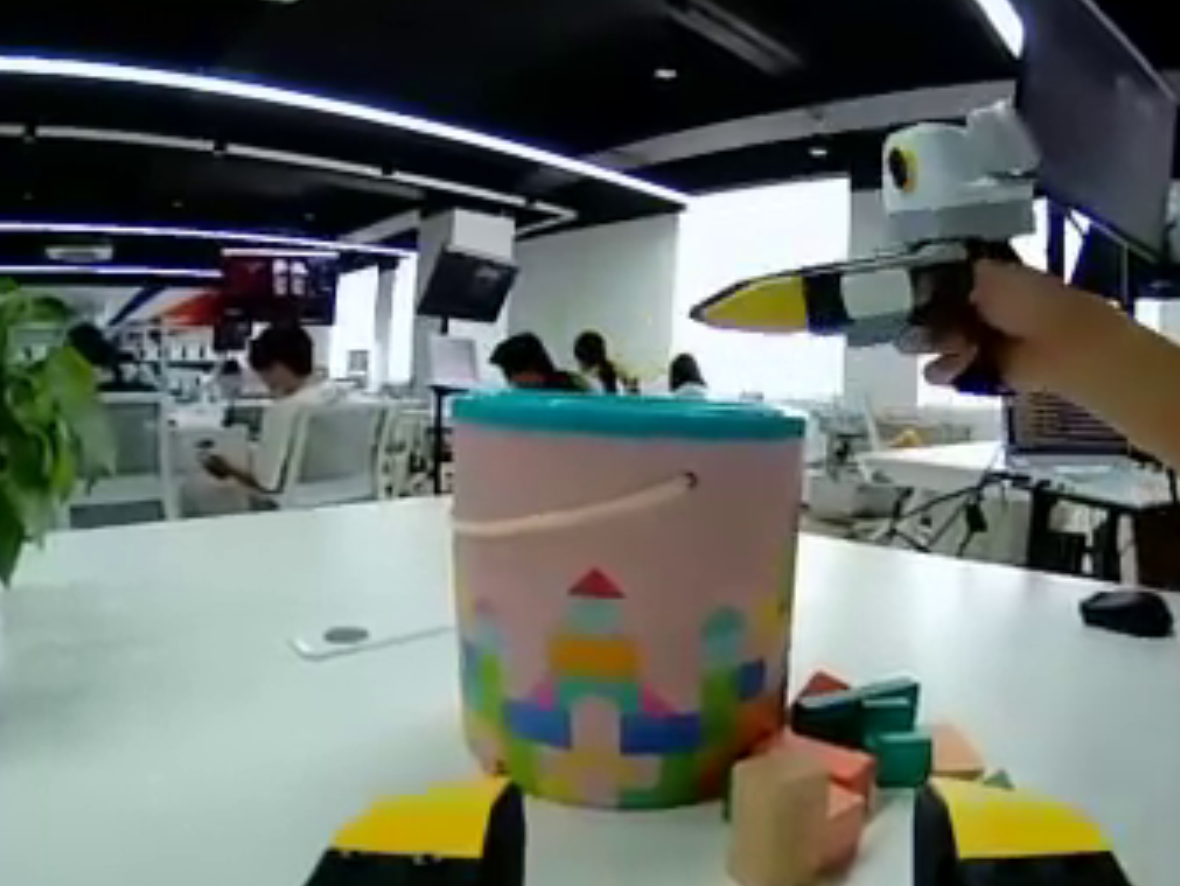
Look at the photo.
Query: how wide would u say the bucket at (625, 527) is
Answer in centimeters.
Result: About 17.2 centimeters across.
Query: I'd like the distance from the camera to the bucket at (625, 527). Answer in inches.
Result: Approximately 12.9 inches.
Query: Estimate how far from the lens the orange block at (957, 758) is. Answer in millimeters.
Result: 379 millimeters from the camera.
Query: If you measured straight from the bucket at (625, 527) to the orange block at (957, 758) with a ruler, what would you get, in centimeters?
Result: About 23.3 centimeters, straight-line.
